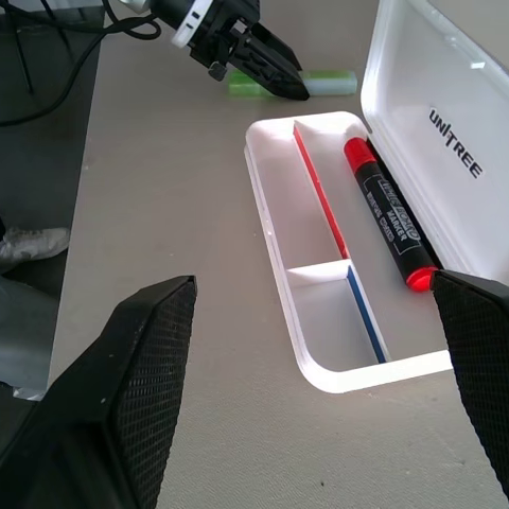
Query: What's the actual width across the red marker? Answer in cm. Digits only.
Result: 1.8
Query: What distance is the green highlighter from the camera at? Answer in cm. Digits only.
Result: 34.1
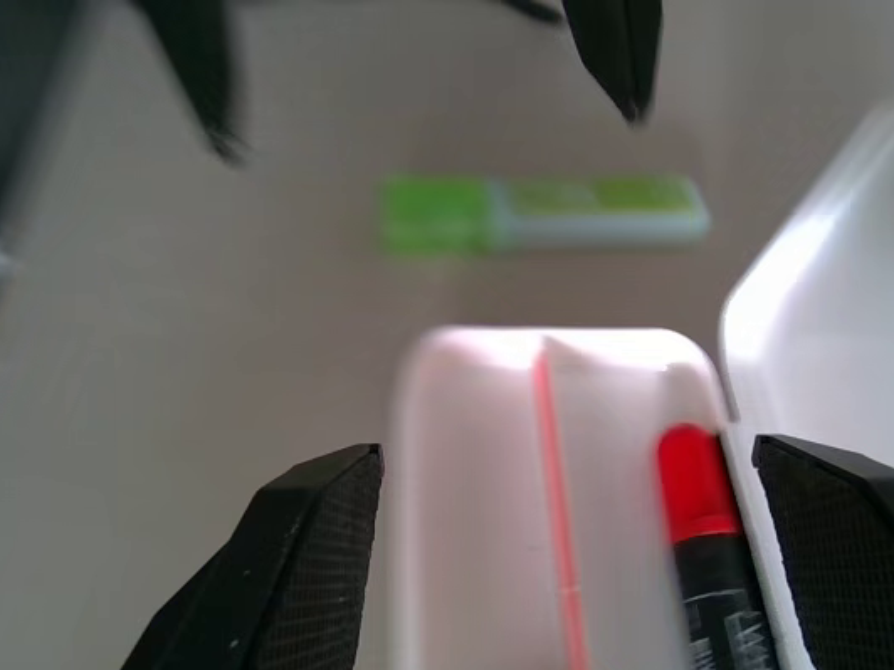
Query: What distance is the green highlighter from the camera at? Answer in cm. Digits only.
Result: 21.3
